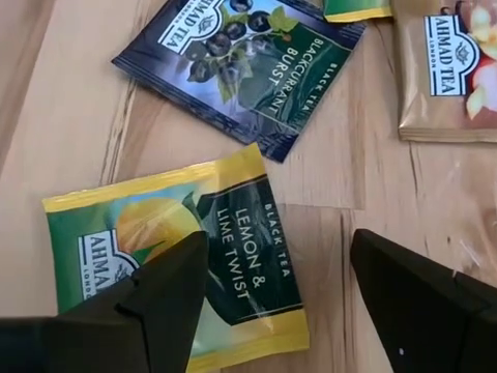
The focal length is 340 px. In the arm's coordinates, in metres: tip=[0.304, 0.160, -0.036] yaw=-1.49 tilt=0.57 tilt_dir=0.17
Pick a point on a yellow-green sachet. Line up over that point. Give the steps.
Yellow-green sachet: pixel (227, 238)
Going straight down, the gripper lands at: (287, 243)
Offset right in the picture ≈ -0.020 m
Offset up in the picture ≈ 0.002 m
Picture right, in the arm's axes = (cos(yaw), sin(yaw)) = (cos(-1.49), sin(-1.49)) = (0.081, -0.997)
Picture up, in the arm's axes = (-sin(yaw), cos(yaw)) = (0.997, 0.081)
Move = offset right × picture right + offset up × picture up = -0.020 × (0.081, -0.997) + 0.002 × (0.997, 0.081) = (0.000, 0.020) m
New position = tip + move = (0.304, 0.160) + (0.000, 0.020) = (0.304, 0.180) m
Distance to move = √(0.000² + 0.020²) = 0.02000 m
Lined up before moving (within 0.02 m)? 0.02000 ≥ 0.02, so no
